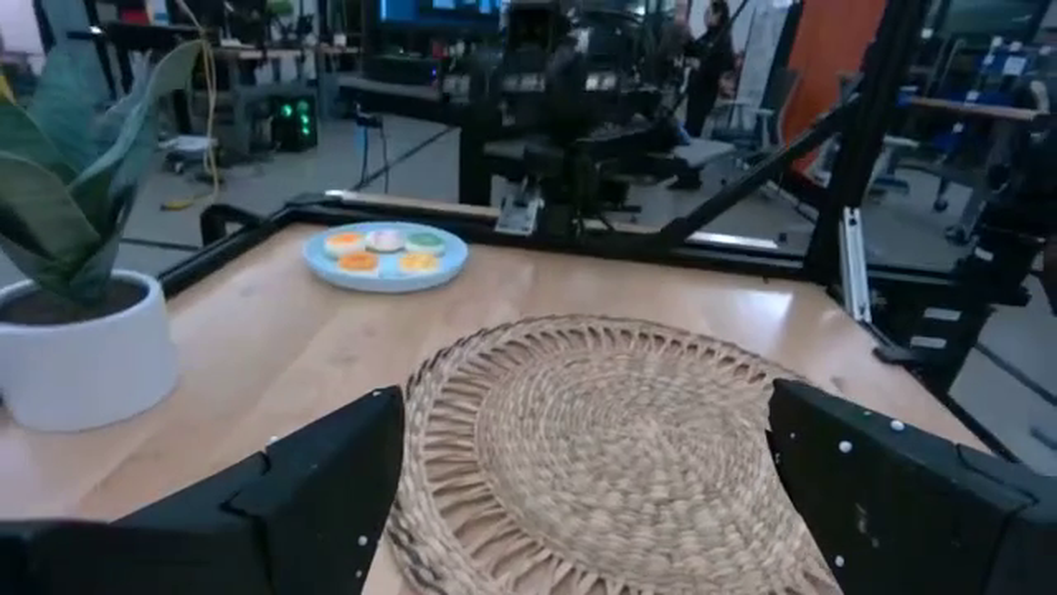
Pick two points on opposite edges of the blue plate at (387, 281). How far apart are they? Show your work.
Physical span: about 17.9 cm
Opposite edges: (304, 257), (466, 257)
Span in the image = 466 - 304 = 162 px
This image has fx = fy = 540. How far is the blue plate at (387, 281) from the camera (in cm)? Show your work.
Depth = focal length * physical span / span in the image = 540 * 17.9 / 162 = 59.7 cm
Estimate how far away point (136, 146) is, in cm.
31.5
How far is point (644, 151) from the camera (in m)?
0.88
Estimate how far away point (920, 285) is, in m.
0.69
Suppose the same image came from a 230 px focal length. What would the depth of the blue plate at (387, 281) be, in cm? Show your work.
Depth = focal length * physical span / span in the image = 230 * 17.9 / 162 = 25.4 cm
